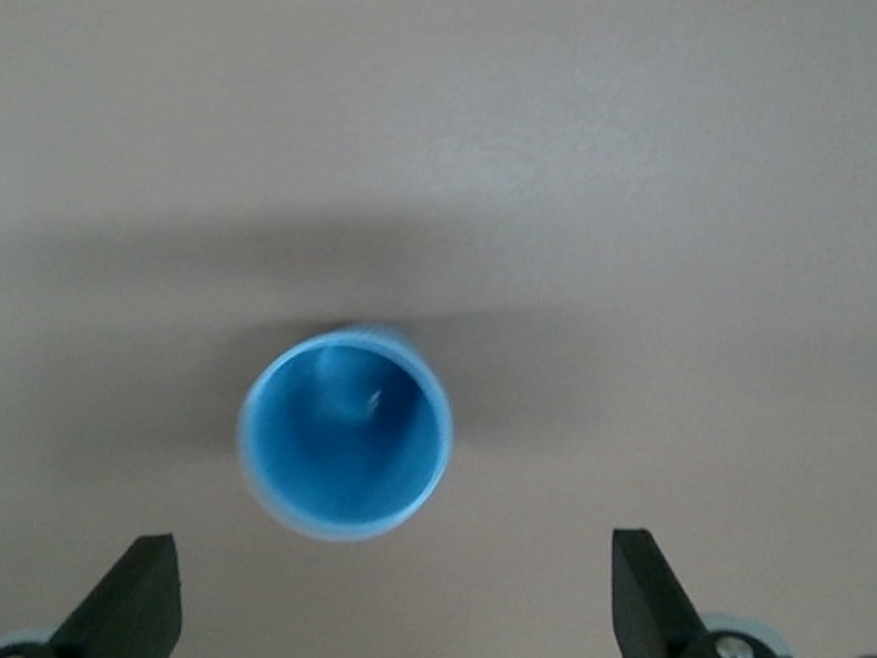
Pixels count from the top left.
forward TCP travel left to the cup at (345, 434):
225 mm
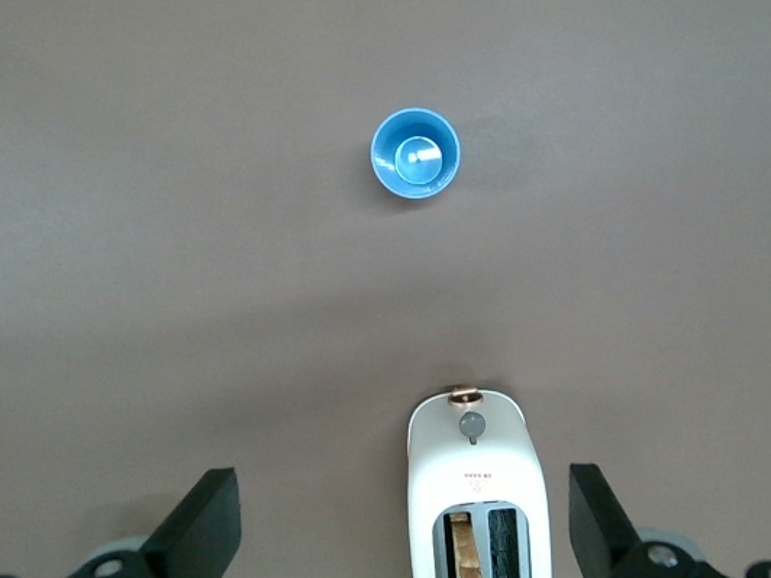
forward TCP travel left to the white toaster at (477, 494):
324 mm
